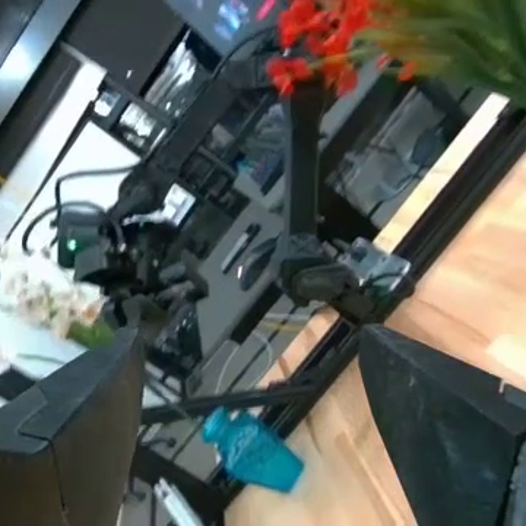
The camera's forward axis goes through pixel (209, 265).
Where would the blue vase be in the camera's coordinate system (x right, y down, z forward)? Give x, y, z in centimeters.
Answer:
5.4, 24.3, 57.8
